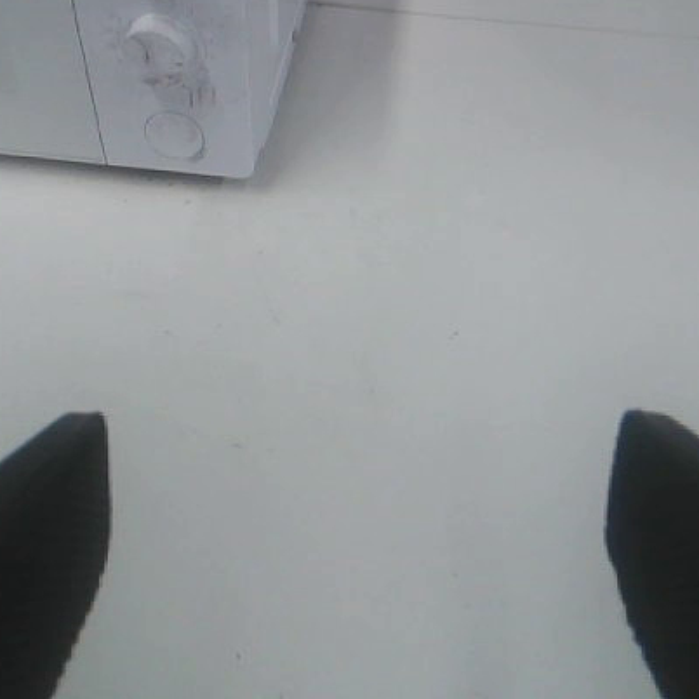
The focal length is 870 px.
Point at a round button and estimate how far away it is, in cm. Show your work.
Position in the image: (173, 133)
Edge pixels: (144, 131), (203, 138)
Size in pixels = √((203 - 144)² + (138 - 131)²) = 59 px
True size ≈ 3.6 cm
Depth = focal length · true size / size in pixels = 870 · 3.6 / 59 = 53.1 cm
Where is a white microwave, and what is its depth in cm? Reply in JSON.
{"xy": [91, 13], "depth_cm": 46.7}
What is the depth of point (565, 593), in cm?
38.5
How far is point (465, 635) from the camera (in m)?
0.370
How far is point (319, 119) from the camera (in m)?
0.616
